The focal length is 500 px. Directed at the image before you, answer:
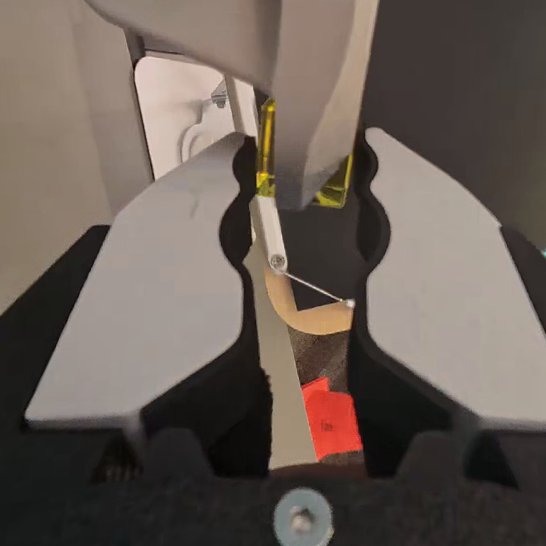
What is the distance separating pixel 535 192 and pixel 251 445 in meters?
0.371

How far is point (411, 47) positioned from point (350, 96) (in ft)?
1.197

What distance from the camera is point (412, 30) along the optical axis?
1.302 feet

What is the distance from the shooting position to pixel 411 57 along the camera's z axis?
1.319 feet

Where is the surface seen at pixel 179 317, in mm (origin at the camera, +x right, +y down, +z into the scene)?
(-14, 6, 79)

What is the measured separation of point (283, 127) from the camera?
9.7 centimetres

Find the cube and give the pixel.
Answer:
(265, 154)

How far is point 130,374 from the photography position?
73 millimetres

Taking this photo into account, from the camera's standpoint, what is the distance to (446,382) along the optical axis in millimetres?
69

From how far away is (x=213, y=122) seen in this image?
0.571 m

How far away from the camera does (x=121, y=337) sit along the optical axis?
7.7 cm

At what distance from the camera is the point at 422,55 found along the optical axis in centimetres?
40.3

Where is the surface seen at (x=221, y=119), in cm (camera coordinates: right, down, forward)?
(-6.0, -19.1, 58.8)
